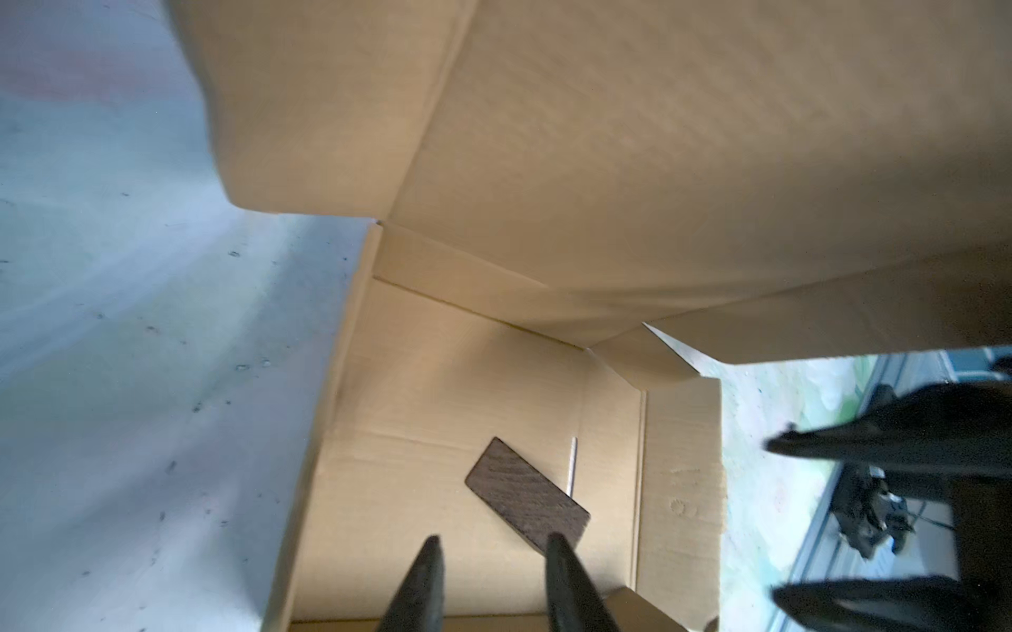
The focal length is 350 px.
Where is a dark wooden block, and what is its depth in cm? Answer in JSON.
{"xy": [504, 479], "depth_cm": 19.8}
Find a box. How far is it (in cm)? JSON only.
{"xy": [732, 174], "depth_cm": 8.3}
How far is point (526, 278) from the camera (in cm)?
15.6
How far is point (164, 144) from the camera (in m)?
0.15
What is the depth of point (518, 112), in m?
0.07
